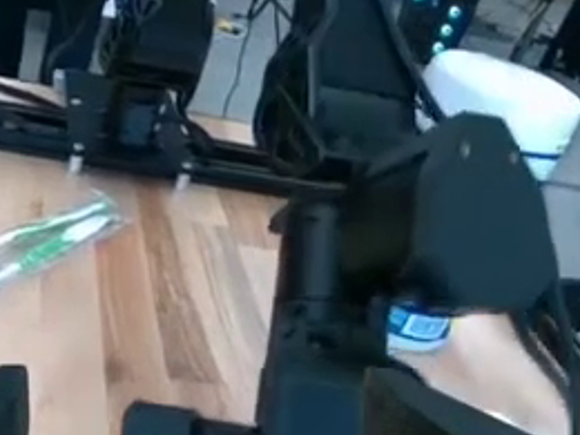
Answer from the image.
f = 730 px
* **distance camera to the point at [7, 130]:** 658 mm
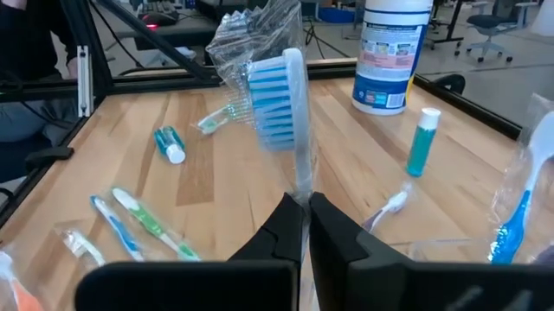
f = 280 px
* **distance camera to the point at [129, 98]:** 624 mm
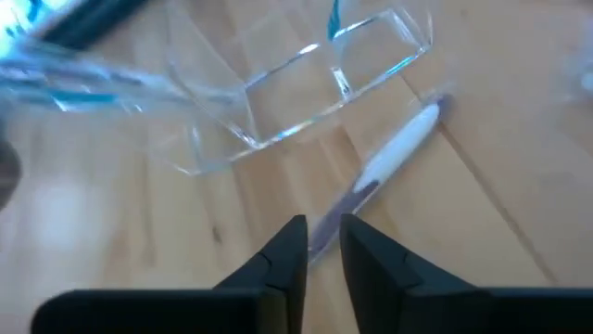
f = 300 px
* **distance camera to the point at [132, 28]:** 349 mm
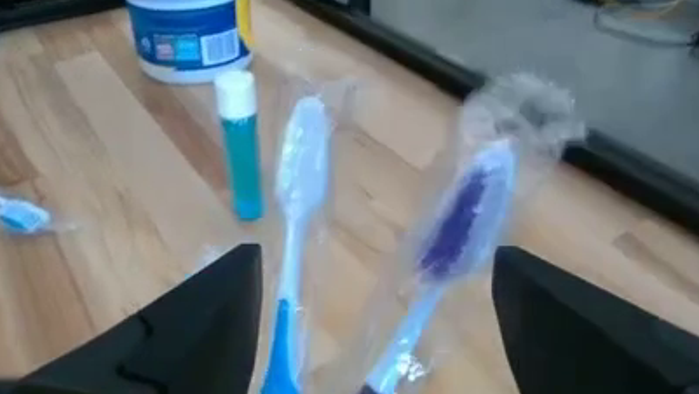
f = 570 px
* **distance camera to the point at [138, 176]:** 388 mm
